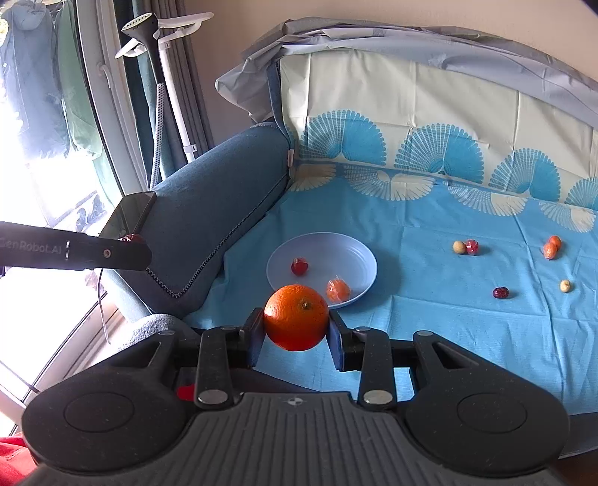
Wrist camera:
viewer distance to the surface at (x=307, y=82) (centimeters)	72.7
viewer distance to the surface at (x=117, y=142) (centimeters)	97.7
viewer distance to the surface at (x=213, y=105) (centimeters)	107.2
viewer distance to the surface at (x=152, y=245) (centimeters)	40.9
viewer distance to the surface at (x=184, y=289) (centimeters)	43.1
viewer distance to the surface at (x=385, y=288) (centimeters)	46.9
